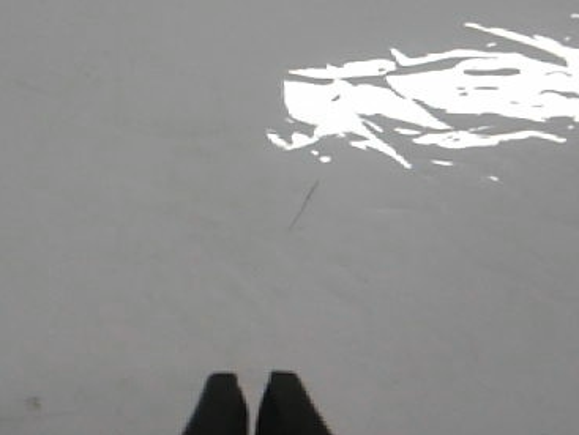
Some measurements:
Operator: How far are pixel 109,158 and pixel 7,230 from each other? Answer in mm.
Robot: approx. 36 mm
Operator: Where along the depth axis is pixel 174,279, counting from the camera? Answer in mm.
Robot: approx. 213 mm
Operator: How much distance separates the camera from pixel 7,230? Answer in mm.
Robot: approx. 219 mm
